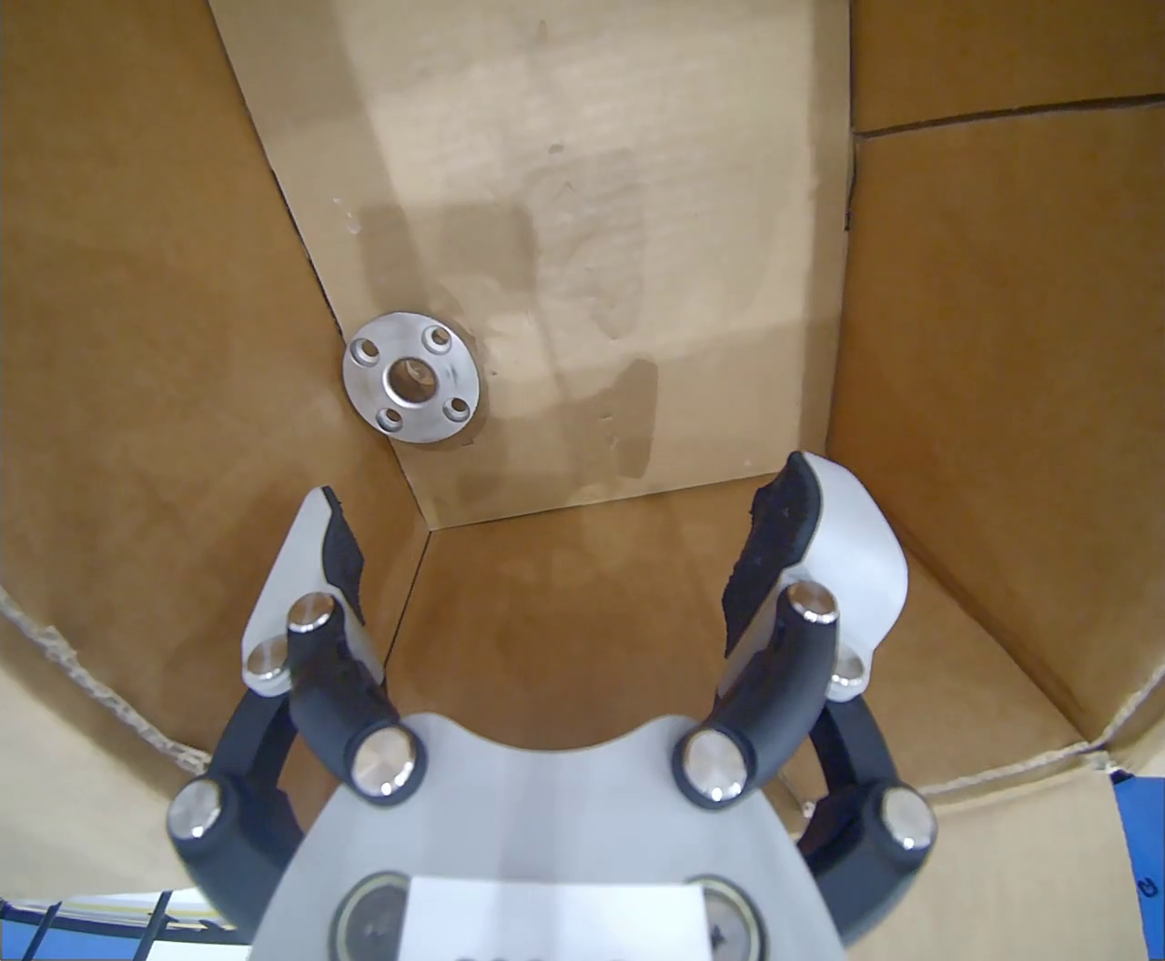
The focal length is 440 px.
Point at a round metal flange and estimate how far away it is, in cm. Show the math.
Pixel: (411, 376)
Edge pixels: (380, 316), (442, 439)
Span in pixels = √((442 - 380)² + (439 - 316)²) = 138 px
Real span ≈ 5.4 cm
Distance = focal length × real span / span in pixels = 440 × 5.4 / 138 = 17.2 cm
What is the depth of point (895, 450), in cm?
17.0
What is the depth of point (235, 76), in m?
0.14
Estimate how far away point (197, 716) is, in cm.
9.6
